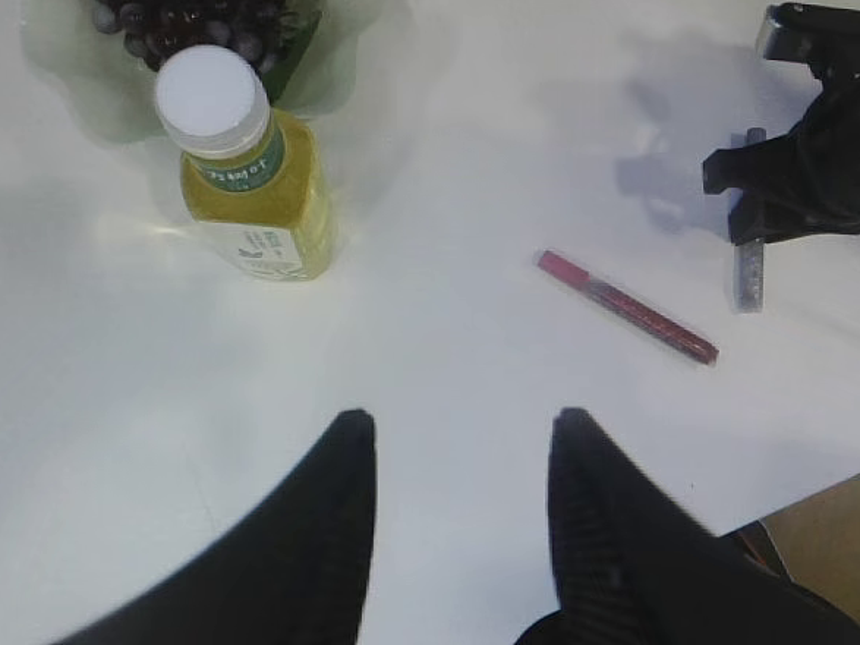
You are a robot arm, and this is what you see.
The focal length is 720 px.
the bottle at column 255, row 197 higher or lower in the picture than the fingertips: Higher
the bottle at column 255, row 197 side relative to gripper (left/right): Left
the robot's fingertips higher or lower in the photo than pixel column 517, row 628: Higher
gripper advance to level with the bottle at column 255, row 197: 8.7 in
